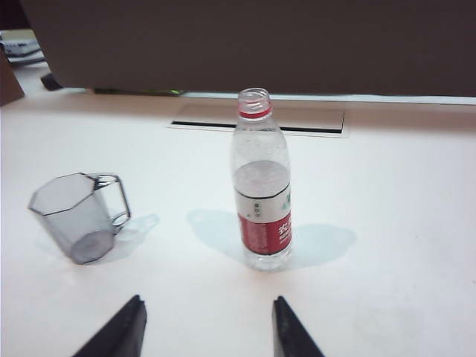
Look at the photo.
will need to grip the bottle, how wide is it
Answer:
5.8 centimetres
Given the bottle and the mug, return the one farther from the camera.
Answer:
The mug
